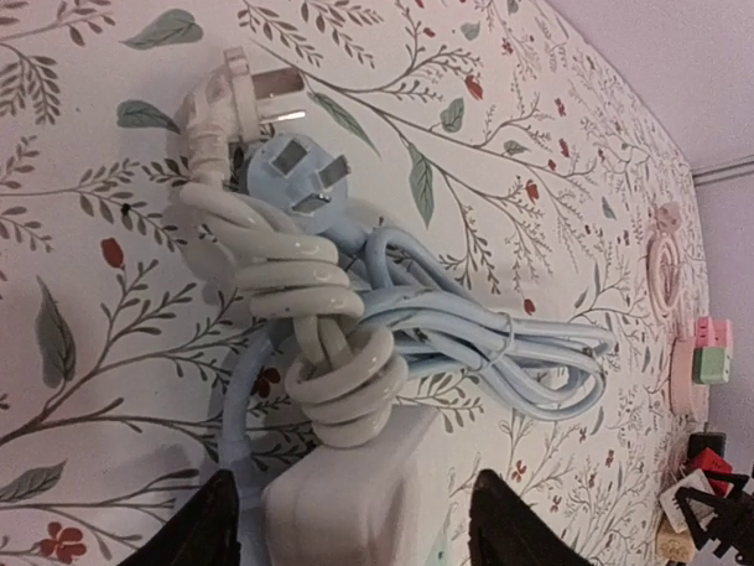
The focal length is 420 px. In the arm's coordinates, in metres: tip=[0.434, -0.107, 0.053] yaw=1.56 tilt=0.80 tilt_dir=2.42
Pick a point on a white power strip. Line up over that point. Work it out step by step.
White power strip: at (359, 512)
Spot straight below the gripper: (355, 495)
Offset right in the image ≈ -0.003 m
Offset up in the image ≈ -0.001 m
Image right, in the arm's axes = (cos(yaw), sin(yaw)) = (cos(1.56), sin(1.56)) = (0.011, 1.000)
Image up, in the arm's axes = (-sin(yaw), cos(yaw)) = (-1.000, 0.011)
Move = offset right * image right + offset up * image up = -0.003 * (0.011, 1.000) + (-0.001) * (-1.000, 0.011) = (0.001, -0.003) m
Target = tip + move = (0.434, -0.107) + (0.001, -0.003) = (0.435, -0.110) m
Distance to move = sqrt(0.001^2 + (-0.003)^2) = 0.003 m
Lined up before moving (within 0.02 m)? 0.003 < 0.02, so yes
